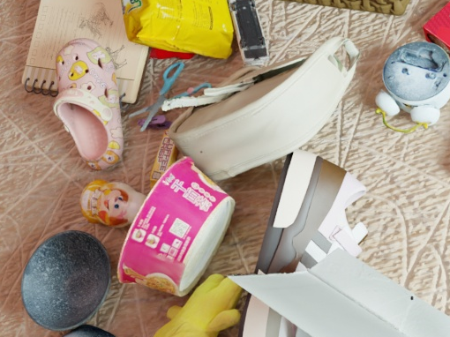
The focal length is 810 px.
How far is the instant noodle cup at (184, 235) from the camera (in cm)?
100.3
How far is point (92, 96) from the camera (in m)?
1.121
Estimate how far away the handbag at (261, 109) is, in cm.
101.4
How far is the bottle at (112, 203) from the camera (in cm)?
111.0
